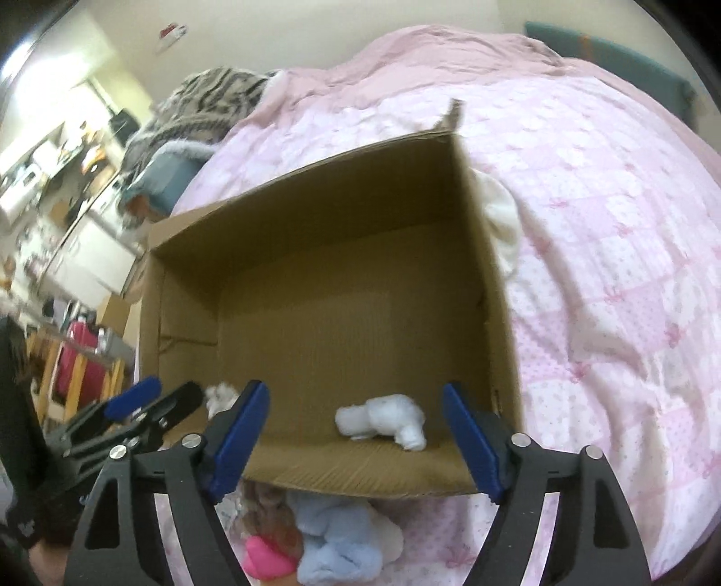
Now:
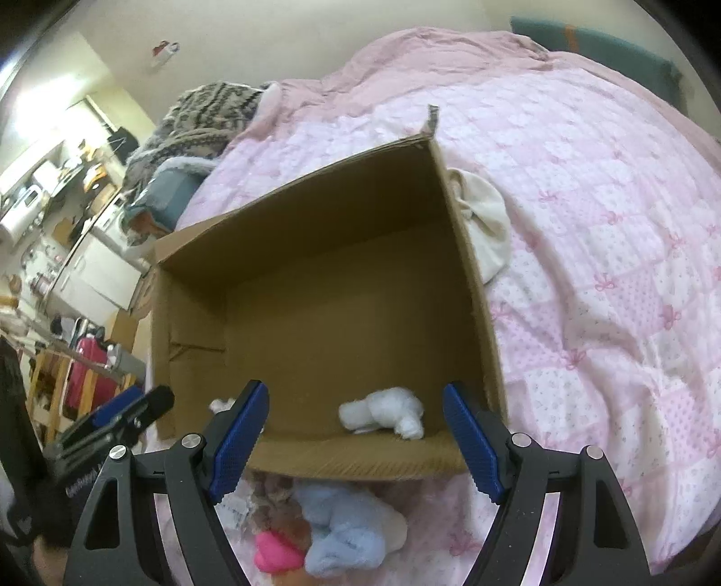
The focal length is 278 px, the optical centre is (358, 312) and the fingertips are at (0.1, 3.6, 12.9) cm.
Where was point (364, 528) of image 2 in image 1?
[361, 542]
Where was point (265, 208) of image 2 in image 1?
[265, 196]
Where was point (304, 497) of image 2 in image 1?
[298, 505]
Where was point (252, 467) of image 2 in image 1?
[246, 472]
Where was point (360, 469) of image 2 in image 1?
[360, 484]
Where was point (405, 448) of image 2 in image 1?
[406, 460]
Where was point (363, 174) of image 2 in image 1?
[375, 166]
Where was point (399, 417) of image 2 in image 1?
[400, 426]
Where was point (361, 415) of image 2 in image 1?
[359, 421]
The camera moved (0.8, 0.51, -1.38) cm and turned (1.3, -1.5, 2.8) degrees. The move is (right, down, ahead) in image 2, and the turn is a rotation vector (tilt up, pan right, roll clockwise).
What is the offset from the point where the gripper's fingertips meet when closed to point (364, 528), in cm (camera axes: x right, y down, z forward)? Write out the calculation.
Same point in image 1: (361, 542)
Lens distortion: too large to triangulate
Depth ~ 13.6 cm
Right of the camera ~ 0.4 cm
Down from the camera ~ 13.5 cm
From the fingertips = (right, down, depth) - fingertips = (0.4, 13.5, 13.6) - (0.1, 3.6, 12.9) = (0.3, 9.9, 0.7) cm
Between the fingers? no
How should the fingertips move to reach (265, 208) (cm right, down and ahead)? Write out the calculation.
Same point in image 1: (265, 196)
Lens distortion: too large to triangulate
Depth ~ 19.0 cm
Right of the camera ~ -6.9 cm
Down from the camera ~ -7.9 cm
From the fingertips = (right, down, depth) - fingertips = (-6.9, -7.9, 19.0) - (0.1, 3.6, 12.9) = (-7.0, -11.5, 6.1) cm
Between the fingers? no
